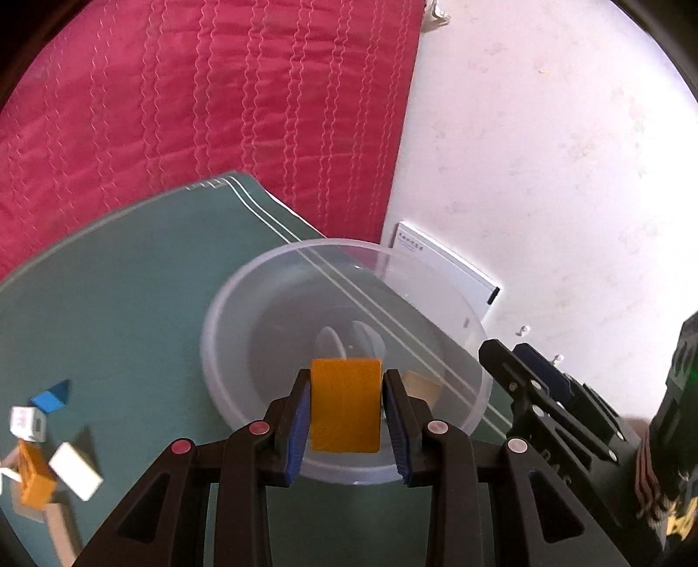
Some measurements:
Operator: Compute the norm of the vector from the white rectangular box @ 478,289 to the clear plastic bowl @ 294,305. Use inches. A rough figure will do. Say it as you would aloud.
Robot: twenty-six inches
